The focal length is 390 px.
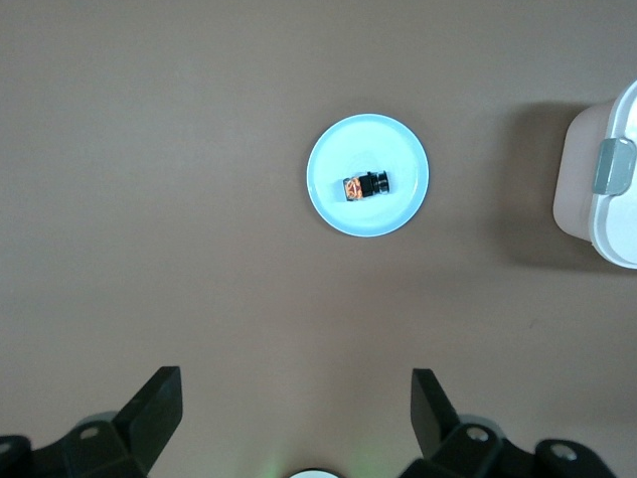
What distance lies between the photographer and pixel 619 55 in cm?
57.3

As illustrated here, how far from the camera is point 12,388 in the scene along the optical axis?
0.69 m

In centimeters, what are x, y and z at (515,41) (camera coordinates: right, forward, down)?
(29.2, 57.4, -29.2)

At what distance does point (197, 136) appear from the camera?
611 mm

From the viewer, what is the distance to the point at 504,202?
0.61 meters

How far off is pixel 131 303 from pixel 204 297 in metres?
0.13

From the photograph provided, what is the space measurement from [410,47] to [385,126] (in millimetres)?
120

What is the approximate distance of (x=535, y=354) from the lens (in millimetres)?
655

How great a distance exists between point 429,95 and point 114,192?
1.706 ft

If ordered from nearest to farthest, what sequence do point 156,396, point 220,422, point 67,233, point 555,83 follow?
point 156,396 < point 555,83 < point 67,233 < point 220,422

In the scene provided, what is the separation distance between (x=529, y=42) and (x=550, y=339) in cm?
47.4

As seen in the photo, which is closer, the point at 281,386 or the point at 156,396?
the point at 156,396

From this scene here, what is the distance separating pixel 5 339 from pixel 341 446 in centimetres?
62.2

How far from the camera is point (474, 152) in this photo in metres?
0.60

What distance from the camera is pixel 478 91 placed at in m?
0.59

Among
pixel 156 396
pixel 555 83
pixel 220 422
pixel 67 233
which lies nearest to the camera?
pixel 156 396

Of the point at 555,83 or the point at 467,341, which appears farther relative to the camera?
the point at 467,341

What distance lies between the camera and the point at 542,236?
2.037 ft

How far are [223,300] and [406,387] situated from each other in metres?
0.35

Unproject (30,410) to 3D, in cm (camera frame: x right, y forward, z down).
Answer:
(-52.1, 70.2, 31.0)

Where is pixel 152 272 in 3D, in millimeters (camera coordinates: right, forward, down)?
(-277, 651, 55)

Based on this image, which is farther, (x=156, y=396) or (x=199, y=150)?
(x=199, y=150)

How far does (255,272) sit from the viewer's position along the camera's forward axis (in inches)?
25.42
